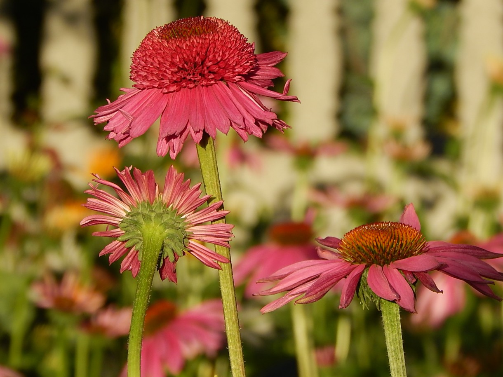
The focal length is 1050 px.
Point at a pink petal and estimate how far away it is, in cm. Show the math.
Location: (417, 263)
Edges: (390, 264), (441, 262)
Size in the image = sqrt((441 - 390)**2 + (264 - 262)**2) = 51 px
Physical size ~ 1.9 cm
Distance from the camera = focal length * physical size / size in the image = 1050 * 1.9 / 51 = 39.1 cm
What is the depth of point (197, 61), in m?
0.403
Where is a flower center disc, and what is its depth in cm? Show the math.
Location: (192, 55)
Edges: (131, 64), (254, 47)
Size in the image = sqrt((254 - 131)**2 + (64 - 47)**2) = 124 px
Physical size ~ 4.8 cm
Distance from the camera = focal length * physical size / size in the image = 1050 * 4.8 / 124 = 40.6 cm
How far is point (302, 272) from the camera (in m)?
0.401
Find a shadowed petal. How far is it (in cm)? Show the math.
Location: (381, 283)
Edges: (369, 268), (393, 300)
Size in the image = sqrt((393 - 369)**2 + (300 - 268)**2) = 40 px
Physical size ~ 1.5 cm
Distance from the camera = focal length * physical size / size in the image = 1050 * 1.5 / 40 = 39.4 cm
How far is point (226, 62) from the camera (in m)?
0.408
